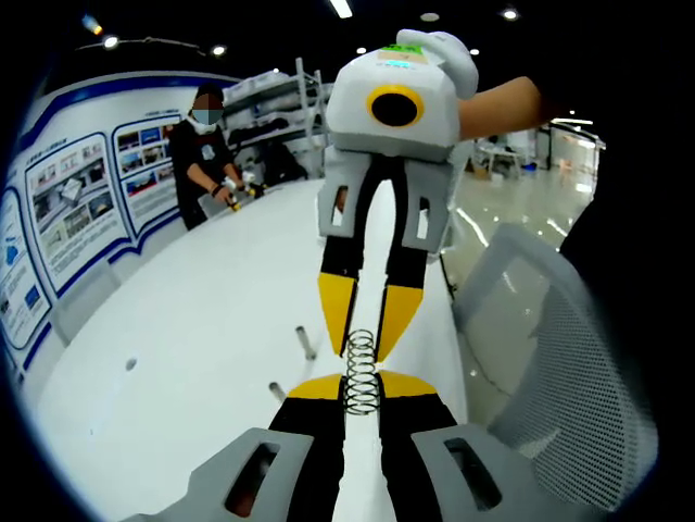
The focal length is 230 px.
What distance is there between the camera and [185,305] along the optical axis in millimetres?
444

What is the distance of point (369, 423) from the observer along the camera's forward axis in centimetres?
21.3

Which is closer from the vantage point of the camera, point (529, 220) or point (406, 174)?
point (406, 174)

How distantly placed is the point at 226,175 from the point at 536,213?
3426mm

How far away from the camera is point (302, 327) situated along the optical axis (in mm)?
279

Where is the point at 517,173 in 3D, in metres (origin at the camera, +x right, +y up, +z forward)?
(3.405, 1.931, 3.619)

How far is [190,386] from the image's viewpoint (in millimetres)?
256

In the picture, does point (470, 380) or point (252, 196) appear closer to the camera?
point (470, 380)

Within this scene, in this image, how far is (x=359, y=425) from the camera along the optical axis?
0.698 feet

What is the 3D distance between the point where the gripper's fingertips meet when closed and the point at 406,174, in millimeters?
120

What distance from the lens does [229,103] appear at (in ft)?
5.97

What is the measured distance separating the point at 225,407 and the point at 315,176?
94.16 inches

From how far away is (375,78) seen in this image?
0.08 meters

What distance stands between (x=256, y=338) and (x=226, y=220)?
936mm

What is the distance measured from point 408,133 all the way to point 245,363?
34.9 centimetres

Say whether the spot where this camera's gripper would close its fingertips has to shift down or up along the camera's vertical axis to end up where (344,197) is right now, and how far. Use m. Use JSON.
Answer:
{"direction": "up", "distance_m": 0.101}

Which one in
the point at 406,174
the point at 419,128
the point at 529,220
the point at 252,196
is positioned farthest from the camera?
the point at 529,220

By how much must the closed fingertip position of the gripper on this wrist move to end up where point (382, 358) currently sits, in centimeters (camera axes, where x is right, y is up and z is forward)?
(1.3, 0.6, 0.8)

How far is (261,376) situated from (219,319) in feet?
0.60

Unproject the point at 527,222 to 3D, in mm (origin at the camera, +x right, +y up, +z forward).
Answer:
(2037, 516, 2111)

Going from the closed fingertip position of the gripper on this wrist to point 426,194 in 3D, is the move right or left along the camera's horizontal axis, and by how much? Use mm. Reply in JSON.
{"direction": "right", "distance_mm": 40}

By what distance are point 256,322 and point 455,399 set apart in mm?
338

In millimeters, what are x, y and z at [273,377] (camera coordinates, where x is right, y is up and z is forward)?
(-111, -154, 278)

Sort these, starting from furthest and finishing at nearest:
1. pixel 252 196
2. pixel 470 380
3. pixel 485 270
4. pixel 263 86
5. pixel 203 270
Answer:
pixel 263 86, pixel 252 196, pixel 203 270, pixel 485 270, pixel 470 380

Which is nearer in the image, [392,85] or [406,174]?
[392,85]

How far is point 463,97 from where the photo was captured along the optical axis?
94mm

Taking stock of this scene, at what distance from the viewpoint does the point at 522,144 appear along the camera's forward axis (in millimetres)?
3572
